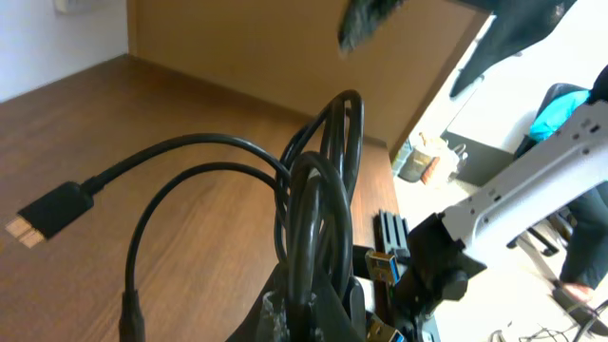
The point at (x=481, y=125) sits 248.6 centimeters from the camera.
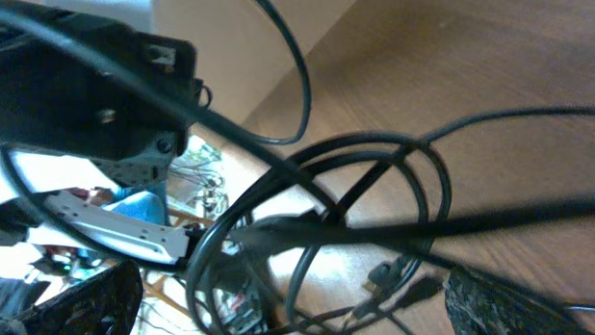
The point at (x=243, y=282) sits 56.9 centimeters from the camera.
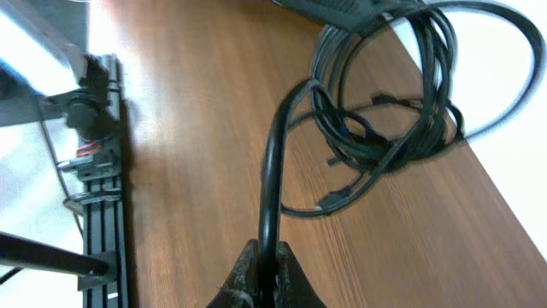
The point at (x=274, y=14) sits 76.9 centimeters from the camera.
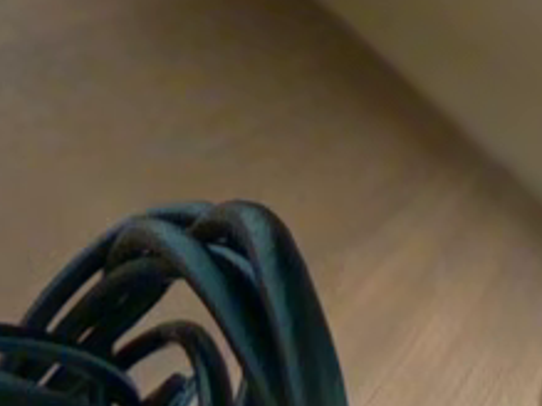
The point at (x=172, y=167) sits 57.6 centimeters from the camera.
